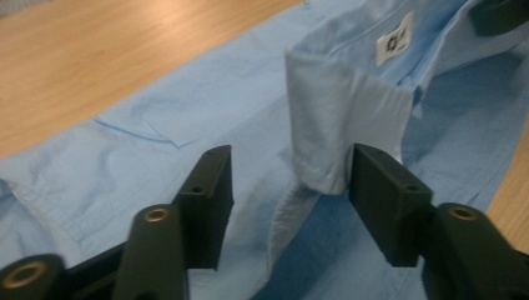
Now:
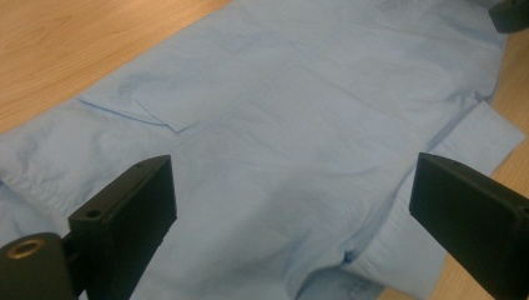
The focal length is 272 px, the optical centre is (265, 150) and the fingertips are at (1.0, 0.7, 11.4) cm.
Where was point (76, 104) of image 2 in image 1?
[91, 124]
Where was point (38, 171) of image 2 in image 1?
[45, 184]
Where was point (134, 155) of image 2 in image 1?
[136, 170]
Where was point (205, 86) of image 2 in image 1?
[211, 106]
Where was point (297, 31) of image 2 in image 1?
[305, 56]
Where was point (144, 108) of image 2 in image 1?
[152, 127]
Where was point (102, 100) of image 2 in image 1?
[116, 120]
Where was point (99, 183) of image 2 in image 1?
[100, 196]
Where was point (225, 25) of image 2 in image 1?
[235, 52]
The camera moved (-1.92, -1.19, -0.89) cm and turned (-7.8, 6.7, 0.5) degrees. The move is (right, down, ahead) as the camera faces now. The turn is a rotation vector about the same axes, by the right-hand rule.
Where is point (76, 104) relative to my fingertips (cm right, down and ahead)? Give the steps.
In image 1: (91, 124)
Lens distortion: small
Without the rotation = (91, 124) rotated by (7.8, -6.7, -0.5) degrees = (37, 84)
Disparity in x = 37 - 76 = -39 px
Pixels from centre = 37 - 265 = -228 px
Depth = (focal length * move right - pixels from centre * move ahead) / disparity = (272 * (-1.92) - (-228) * (-0.89)) / (-39) = (-522.24 - 202.92) / (-39) = -725.16 / (-39) = 18.6 cm
Right of the camera: about -13.1 cm
Down from the camera: about -3.2 cm
From the fingertips = (right, down, depth) - fingertips = (-13.1, -3.2, 18.6) - (1.0, 0.7, 11.4) = (-14.1, -3.9, 7.2) cm
Is that point where the fingertips would close? no
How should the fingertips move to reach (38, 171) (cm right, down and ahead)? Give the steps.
In image 1: (45, 184)
Lens distortion: small
Without the rotation = (45, 184) rotated by (7.8, -6.7, -0.5) degrees = (-11, 151)
Disparity in x = -11 - 38 = -49 px
Pixels from centre = -11 - 265 = -276 px
Depth = (focal length * move right - pixels from centre * move ahead) / disparity = (272 * (-1.92) - (-276) * (-0.89)) / (-49) = (-522.24 - 245.64) / (-49) = -767.88 / (-49) = 15.7 cm
Right of the camera: about -13.3 cm
Down from the camera: about 1.3 cm
From the fingertips = (right, down, depth) - fingertips = (-13.3, 1.3, 15.7) - (1.0, 0.7, 11.4) = (-14.3, 0.6, 4.3) cm
Is that point where the fingertips would close? no
